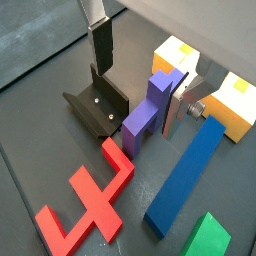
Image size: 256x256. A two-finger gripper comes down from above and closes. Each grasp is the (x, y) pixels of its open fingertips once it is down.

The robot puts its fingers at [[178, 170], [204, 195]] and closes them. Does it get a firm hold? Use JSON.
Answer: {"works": false, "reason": "finger_hits_object"}

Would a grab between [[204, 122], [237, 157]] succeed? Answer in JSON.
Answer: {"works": false, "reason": "off_balance"}

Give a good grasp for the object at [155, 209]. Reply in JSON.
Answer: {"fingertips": [[172, 159], [199, 187]]}

